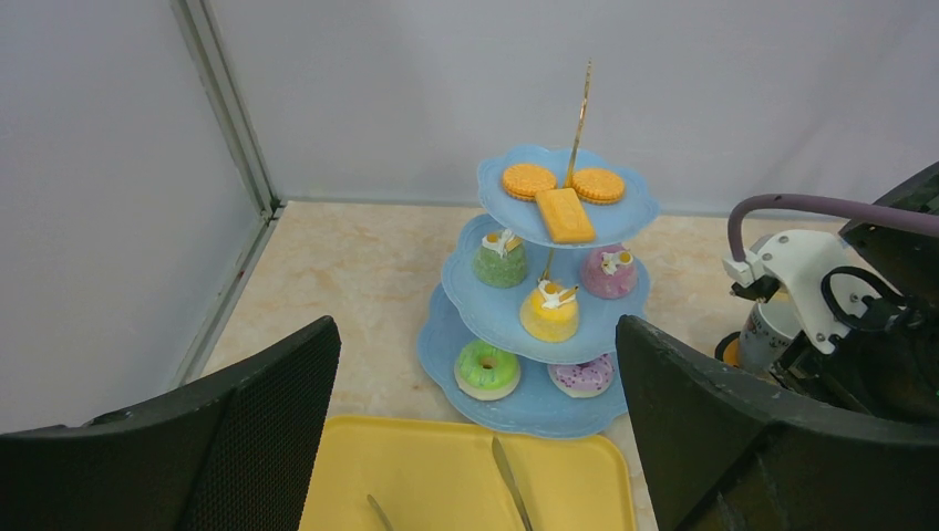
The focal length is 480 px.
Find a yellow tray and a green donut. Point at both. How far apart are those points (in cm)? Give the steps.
Yellow tray: at (419, 464), depth ≈ 45.3 cm
Green donut: at (487, 370), depth ≈ 49.0 cm
Offset in the image plane ≈ 10.5 cm
Depth offset = 49.0 - 45.3 = 3.7 cm
Straight-line distance = √(offset in the image plane² + depth offset²) = √(10.5² + 3.7²) = 11.1 cm
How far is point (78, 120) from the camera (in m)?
0.430
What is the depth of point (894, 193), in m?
0.229
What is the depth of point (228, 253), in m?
0.677
